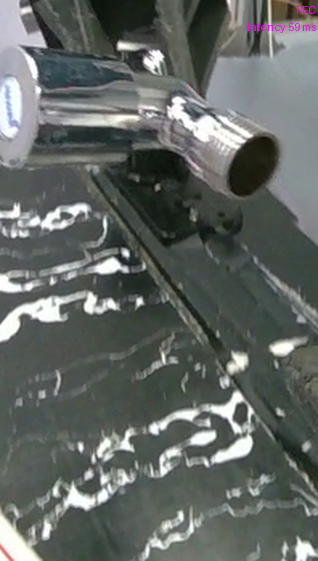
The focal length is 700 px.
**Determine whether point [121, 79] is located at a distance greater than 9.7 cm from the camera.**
Yes.

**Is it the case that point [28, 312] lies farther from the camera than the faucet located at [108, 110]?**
Yes.

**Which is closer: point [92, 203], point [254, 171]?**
point [254, 171]

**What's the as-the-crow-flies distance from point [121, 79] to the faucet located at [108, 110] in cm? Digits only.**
0.9

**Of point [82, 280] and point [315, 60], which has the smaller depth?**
point [82, 280]

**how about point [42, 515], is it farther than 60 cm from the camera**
No.

